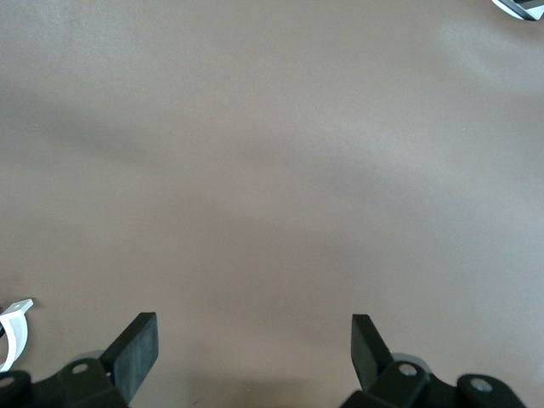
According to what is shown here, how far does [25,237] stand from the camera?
14.56 inches

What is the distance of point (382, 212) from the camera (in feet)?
1.427

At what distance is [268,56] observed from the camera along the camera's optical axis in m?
0.350

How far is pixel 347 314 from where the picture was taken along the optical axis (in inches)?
18.98

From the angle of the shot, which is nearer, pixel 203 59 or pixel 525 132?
pixel 203 59

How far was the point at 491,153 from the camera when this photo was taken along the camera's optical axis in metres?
0.432

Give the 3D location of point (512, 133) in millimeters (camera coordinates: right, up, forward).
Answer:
(310, 98, 427)

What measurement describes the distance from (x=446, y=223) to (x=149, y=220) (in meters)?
0.395

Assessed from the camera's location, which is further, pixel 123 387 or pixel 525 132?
pixel 525 132

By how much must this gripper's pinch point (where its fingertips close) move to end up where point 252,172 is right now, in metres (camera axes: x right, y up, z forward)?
(-0.015, 0.103, 0.225)

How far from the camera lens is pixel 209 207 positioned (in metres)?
0.395

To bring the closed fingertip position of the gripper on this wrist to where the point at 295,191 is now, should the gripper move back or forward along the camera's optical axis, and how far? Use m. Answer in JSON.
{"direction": "forward", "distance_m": 0.241}

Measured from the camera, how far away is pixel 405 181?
1.396 feet

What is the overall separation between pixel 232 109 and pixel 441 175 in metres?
0.283

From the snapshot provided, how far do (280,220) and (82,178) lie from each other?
0.231 meters

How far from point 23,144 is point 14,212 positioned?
78 millimetres

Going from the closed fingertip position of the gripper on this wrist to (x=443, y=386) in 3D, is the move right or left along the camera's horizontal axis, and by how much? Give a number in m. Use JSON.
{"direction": "right", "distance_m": 0.064}

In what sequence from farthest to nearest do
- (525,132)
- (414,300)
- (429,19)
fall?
(414,300), (525,132), (429,19)

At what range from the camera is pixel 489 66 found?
0.392 metres

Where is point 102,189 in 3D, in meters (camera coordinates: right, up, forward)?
(-0.193, 0.020, 0.367)

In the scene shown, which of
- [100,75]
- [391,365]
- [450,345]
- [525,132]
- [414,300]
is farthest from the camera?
[450,345]

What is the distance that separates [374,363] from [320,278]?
1.120 feet

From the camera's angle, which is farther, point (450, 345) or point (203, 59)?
point (450, 345)

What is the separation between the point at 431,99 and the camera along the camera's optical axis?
395mm

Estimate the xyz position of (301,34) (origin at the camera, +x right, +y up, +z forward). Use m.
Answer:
(0.028, 0.184, 0.348)

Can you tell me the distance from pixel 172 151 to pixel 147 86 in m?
0.071

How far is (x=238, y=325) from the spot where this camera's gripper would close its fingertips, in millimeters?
312
